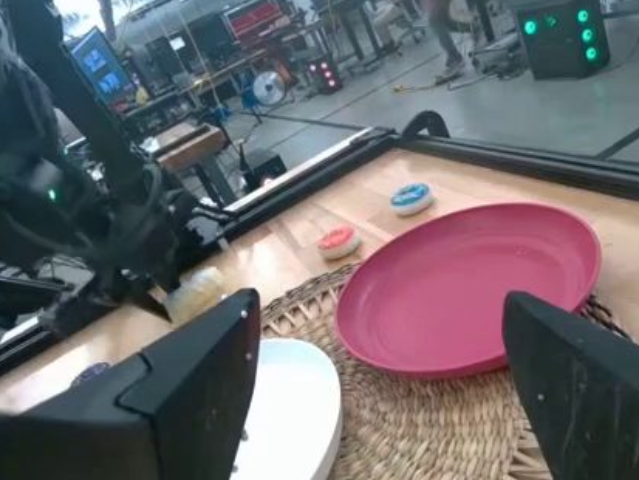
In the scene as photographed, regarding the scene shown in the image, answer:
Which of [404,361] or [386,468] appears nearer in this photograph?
[386,468]

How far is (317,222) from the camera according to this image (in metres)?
0.679

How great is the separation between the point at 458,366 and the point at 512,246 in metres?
0.149

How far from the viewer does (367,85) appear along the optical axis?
4.036 m

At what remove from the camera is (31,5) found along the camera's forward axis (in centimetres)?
53.9

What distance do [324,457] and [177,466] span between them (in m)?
0.241

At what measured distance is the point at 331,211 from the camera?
69.0 centimetres

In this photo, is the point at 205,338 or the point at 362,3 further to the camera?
the point at 362,3

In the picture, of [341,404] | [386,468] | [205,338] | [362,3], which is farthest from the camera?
[362,3]

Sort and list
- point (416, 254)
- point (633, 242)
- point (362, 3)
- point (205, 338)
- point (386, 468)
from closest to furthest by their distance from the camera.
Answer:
point (205, 338)
point (386, 468)
point (633, 242)
point (416, 254)
point (362, 3)

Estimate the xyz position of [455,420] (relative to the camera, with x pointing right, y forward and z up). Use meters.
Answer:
(0.080, 0.291, -0.105)

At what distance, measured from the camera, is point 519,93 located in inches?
130.88

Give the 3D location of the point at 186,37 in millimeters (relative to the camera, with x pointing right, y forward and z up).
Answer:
(-983, 3786, 1501)

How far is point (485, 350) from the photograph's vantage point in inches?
12.70

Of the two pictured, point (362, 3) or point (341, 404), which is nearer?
point (341, 404)

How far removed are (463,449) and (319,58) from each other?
4.094 meters

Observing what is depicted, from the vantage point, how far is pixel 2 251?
1.253 ft

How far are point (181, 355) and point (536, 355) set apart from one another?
62 mm

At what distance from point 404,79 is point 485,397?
3988 millimetres

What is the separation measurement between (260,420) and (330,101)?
12.459ft

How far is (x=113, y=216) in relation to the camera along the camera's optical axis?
45.8 centimetres

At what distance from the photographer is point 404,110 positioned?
11.459ft

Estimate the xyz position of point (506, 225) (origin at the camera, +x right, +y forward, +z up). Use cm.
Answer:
(15.9, 42.1, 1.2)
